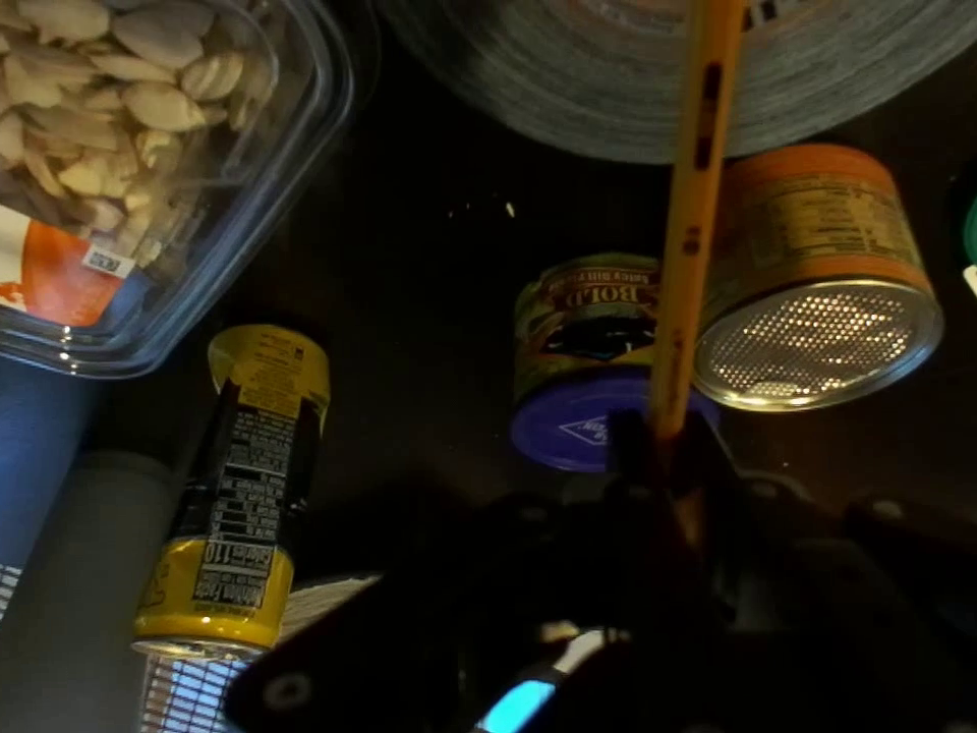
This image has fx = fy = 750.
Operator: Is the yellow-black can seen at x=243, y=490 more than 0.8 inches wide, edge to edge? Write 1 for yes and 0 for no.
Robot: 1
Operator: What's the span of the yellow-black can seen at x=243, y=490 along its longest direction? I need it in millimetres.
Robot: 143 millimetres or so.
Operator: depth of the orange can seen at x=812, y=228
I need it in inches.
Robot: I'd estimate 9.3 inches.
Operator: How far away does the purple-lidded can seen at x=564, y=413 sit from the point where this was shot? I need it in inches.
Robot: Estimated at 11.7 inches.
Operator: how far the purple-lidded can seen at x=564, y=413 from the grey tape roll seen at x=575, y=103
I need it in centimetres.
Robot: They're about 13.7 centimetres apart.
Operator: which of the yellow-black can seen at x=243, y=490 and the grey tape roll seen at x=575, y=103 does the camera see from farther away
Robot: The yellow-black can lies farther out.
